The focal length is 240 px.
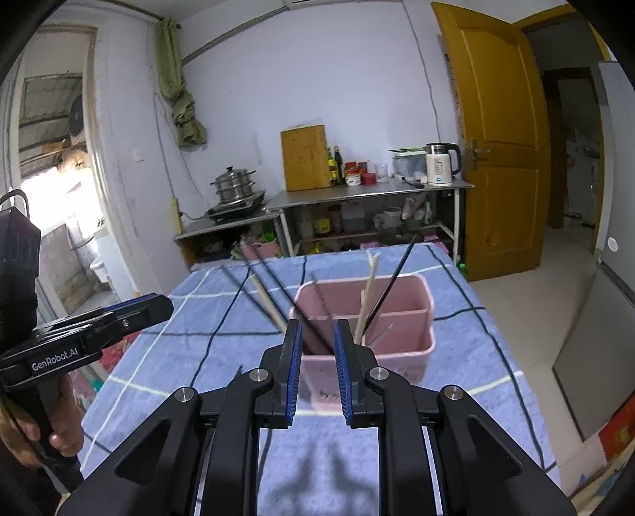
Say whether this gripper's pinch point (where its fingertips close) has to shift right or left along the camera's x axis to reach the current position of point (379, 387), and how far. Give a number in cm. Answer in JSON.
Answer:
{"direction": "right", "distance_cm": 2.0}

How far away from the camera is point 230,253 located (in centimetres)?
150.6

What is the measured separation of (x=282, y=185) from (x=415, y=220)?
3.170ft

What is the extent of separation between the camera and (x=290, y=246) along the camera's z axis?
142.1cm

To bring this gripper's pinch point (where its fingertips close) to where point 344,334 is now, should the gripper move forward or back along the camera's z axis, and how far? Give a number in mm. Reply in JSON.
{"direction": "back", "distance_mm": 23}

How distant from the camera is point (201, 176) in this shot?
5.480 feet

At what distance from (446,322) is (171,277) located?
1.51 metres

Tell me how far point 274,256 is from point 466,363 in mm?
1252

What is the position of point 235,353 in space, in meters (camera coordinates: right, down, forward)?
(-0.143, 0.153, 0.397)

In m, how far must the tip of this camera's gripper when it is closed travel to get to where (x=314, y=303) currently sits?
0.18

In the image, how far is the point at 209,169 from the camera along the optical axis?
5.402 ft

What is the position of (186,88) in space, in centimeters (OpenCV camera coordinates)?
(-100.2, -138.5, 131.5)

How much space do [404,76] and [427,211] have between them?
992mm

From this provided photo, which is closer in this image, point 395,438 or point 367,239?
point 395,438

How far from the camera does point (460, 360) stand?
11.30 inches

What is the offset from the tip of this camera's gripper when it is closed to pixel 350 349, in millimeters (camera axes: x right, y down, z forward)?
(13, -3, -34)

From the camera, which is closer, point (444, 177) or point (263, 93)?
point (444, 177)

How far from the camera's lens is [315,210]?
1619 millimetres

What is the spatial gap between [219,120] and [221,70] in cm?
42.1

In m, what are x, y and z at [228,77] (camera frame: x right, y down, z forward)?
(-0.640, -1.387, 1.300)

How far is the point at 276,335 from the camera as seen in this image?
42.3 centimetres

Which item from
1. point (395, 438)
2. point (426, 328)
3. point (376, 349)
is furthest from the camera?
point (376, 349)

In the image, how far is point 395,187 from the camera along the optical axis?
126.8 centimetres

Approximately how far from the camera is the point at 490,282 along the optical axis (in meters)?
1.42

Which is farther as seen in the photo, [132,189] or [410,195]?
[410,195]

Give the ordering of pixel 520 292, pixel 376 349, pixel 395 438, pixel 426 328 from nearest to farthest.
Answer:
1. pixel 395 438
2. pixel 426 328
3. pixel 376 349
4. pixel 520 292

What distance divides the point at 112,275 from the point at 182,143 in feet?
4.02
